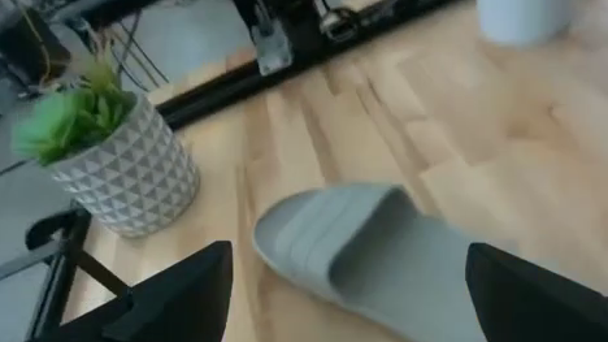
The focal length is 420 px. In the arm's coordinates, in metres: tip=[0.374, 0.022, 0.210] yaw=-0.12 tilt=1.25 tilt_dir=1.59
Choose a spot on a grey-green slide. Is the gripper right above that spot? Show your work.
Grey-green slide: pixel (394, 272)
Spot straight below the gripper: below the picture
Gap right in the picture ≈ -0.018 m
Gap up in the picture ≈ 0.128 m
Picture right, in the arm's axes = (cos(yaw), sin(yaw)) = (cos(-0.12), sin(-0.12)) = (0.993, -0.120)
Picture up, in the arm's axes = (-sin(yaw), cos(yaw)) = (0.120, 0.993)
Move = gap right * picture right + gap up * picture up = -0.018 * (0.993, -0.120) + 0.128 * (0.120, 0.993) = (-0.003, 0.129) m
Target = tip + move = (0.374, 0.022) + (-0.003, 0.129) = (0.371, 0.151) m
Distance to move = sqrt((-0.003)^2 + 0.129^2) = 0.129 m
Lined up (within 0.02 m)? 0.129 >= 0.02, so no
